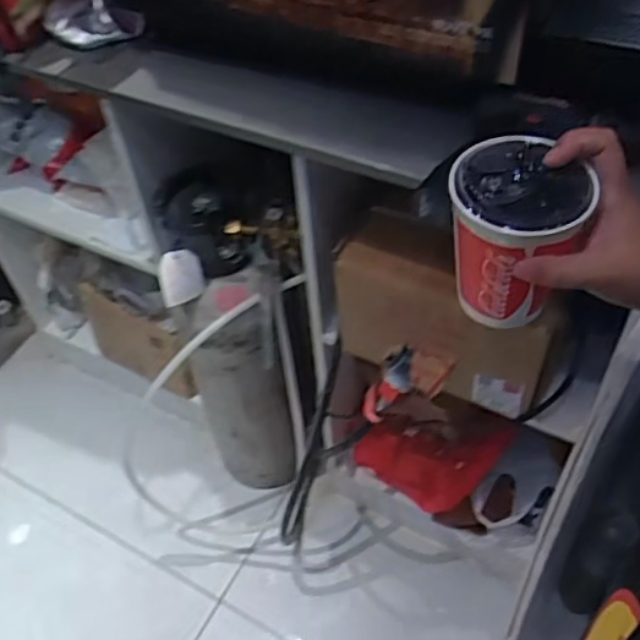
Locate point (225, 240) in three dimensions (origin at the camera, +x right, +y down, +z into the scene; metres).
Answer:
(-0.139, -0.117, 1.056)

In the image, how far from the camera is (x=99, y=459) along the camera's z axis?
1.528 m

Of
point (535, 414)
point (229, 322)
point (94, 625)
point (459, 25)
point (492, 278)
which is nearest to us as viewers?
point (492, 278)

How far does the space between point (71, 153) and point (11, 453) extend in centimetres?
69.5

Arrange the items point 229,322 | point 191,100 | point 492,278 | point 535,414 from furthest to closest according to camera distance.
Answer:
point 229,322, point 535,414, point 191,100, point 492,278

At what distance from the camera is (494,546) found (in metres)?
1.247

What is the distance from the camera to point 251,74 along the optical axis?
0.830 meters

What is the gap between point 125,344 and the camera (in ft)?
4.740

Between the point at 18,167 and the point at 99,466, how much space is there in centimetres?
63.3

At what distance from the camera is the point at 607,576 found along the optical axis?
1.096 m

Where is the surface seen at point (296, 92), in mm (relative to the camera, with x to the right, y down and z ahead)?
(-26, -256, 802)

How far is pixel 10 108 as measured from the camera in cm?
122.8

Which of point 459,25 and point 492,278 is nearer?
point 492,278

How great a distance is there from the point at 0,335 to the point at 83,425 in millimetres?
372

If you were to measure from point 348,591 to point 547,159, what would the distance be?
3.557 feet

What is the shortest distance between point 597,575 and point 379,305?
0.582 m

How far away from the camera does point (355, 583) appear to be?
1.350 metres

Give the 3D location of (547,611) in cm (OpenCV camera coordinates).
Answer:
(41.3, 52.8, 133.5)

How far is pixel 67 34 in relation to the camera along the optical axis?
0.923 metres

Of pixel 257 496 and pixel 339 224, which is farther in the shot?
pixel 257 496

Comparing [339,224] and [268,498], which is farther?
[268,498]

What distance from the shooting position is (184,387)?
4.796ft

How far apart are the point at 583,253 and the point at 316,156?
1.338 feet
